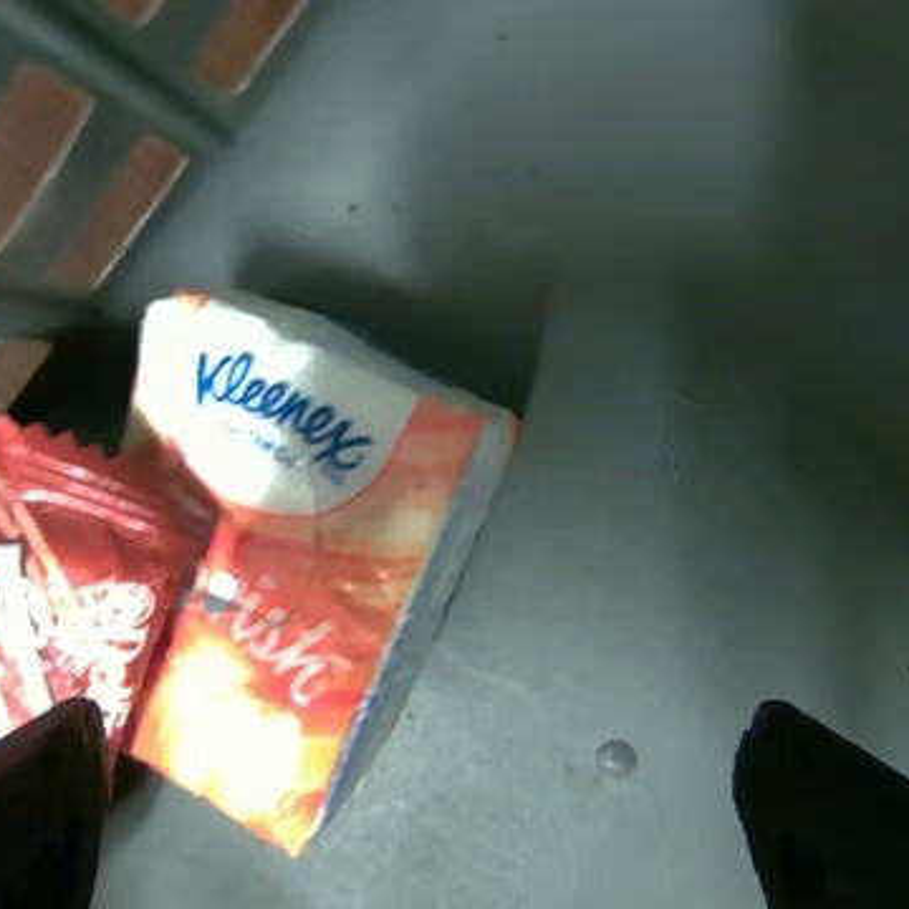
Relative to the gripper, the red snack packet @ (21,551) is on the left.
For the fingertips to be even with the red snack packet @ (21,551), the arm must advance 21 mm.
